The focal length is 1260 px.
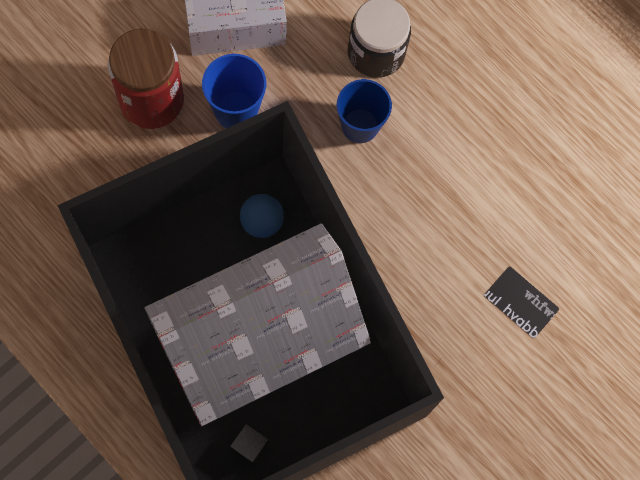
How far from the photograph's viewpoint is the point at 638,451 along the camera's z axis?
1589mm

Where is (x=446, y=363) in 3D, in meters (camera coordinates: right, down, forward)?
(0.162, 0.158, 1.609)

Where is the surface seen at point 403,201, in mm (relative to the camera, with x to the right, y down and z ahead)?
(110, -51, 1664)

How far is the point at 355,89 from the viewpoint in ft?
5.383

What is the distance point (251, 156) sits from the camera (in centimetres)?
160.9

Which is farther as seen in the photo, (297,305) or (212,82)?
(212,82)

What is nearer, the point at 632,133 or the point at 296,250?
the point at 296,250

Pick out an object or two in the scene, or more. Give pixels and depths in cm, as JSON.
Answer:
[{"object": "jar", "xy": [146, 78], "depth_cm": 154.6}, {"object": "cup", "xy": [363, 109], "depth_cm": 169.1}]

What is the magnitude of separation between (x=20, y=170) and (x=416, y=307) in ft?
1.802

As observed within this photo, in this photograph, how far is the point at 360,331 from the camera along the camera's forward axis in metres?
1.453

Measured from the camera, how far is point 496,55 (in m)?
1.725

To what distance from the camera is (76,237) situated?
57.44 inches

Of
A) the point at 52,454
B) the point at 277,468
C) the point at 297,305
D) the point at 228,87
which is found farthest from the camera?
the point at 52,454

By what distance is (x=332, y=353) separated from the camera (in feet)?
4.772

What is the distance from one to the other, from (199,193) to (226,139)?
160mm

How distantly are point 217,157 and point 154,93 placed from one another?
113 millimetres

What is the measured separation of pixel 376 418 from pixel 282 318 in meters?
0.259

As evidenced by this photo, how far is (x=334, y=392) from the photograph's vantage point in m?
1.591
